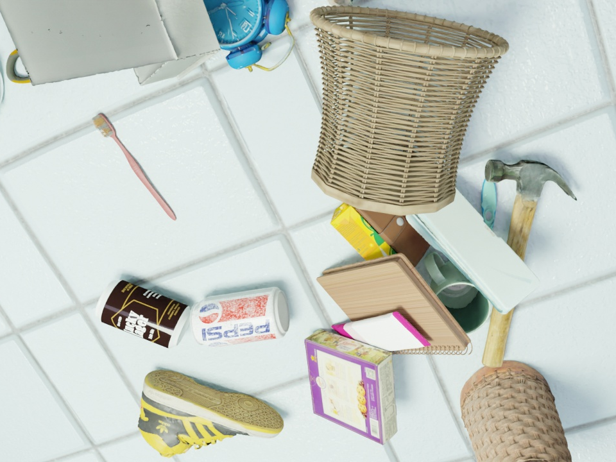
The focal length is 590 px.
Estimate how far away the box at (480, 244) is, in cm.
79.5
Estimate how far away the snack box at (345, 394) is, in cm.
91.5
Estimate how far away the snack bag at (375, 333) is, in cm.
86.8
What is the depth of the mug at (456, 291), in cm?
84.9
